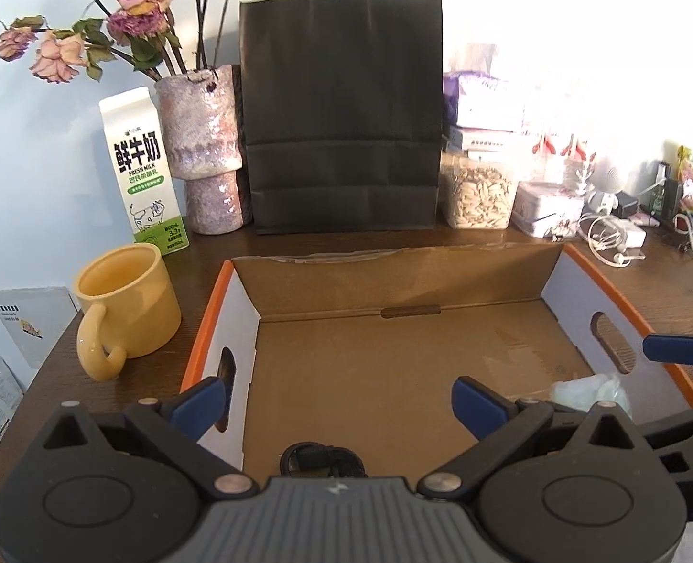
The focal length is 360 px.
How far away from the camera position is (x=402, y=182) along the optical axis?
0.456 meters

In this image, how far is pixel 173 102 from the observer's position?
374 mm

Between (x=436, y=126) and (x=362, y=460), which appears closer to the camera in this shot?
(x=362, y=460)

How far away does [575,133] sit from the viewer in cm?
47.6

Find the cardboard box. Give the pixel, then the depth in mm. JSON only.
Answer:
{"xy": [508, 269], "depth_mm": 323}

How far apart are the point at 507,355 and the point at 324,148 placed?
1.067 ft

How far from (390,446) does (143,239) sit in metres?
0.398

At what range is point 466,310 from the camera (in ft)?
1.107

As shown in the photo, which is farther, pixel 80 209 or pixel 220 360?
pixel 80 209

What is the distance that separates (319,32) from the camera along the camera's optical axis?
35.8 cm

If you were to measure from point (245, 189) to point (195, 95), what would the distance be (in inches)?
6.35

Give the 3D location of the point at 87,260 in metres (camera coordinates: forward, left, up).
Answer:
(0.635, 0.570, 0.051)

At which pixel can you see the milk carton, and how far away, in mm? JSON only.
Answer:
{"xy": [143, 169], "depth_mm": 382}

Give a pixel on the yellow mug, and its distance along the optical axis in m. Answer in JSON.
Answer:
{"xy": [126, 302], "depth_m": 0.260}

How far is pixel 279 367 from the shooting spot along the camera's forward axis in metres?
0.284

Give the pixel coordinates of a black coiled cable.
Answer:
[322,460]

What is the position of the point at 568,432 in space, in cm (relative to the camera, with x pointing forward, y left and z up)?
(7.6, -6.0, -4.0)

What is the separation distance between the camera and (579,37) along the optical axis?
408mm

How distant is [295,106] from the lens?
405 millimetres

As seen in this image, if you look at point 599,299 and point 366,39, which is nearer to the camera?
point 599,299

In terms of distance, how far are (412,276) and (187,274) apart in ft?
0.896
